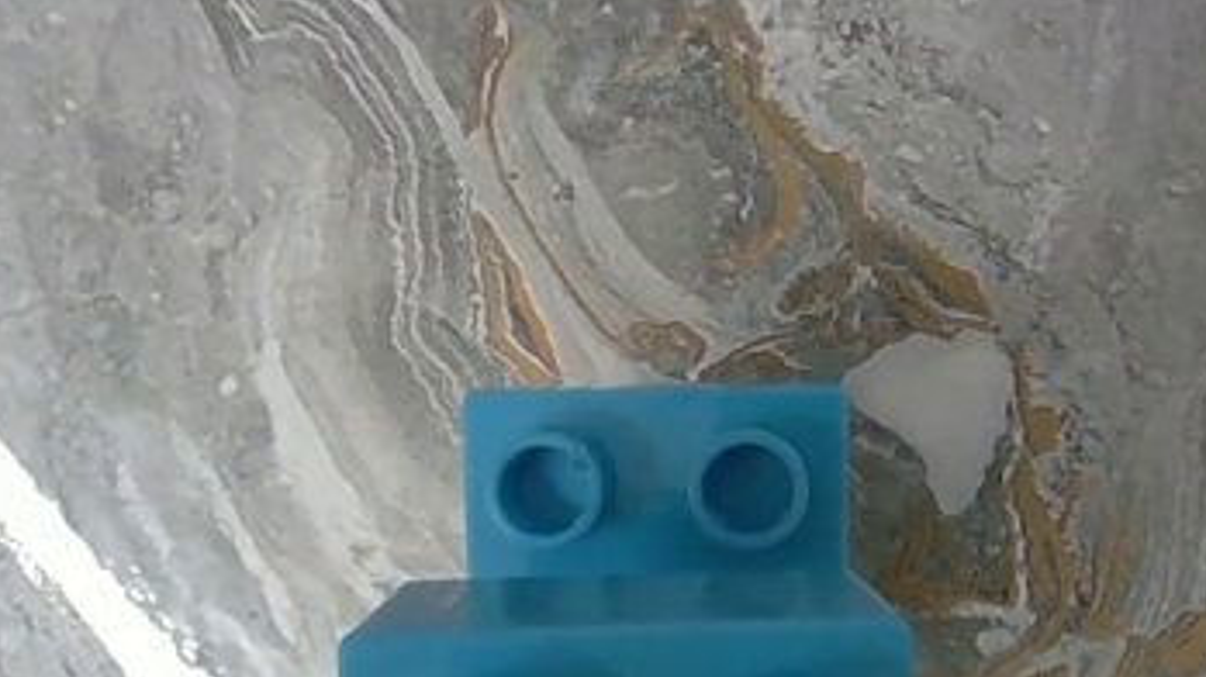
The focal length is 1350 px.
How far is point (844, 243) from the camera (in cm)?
16.1
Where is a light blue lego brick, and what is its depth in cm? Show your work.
Pixel: (592, 481)
Endpoints: (469, 485), (845, 475)
Span in the image = √((845 − 469)² + (485 − 475)²) = 376 px
Real span ≈ 2.9 cm
Depth = focal length × real span / span in the image = 1350 × 2.9 / 376 = 10.4 cm
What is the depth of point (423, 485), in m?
0.173
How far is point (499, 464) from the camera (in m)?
0.102
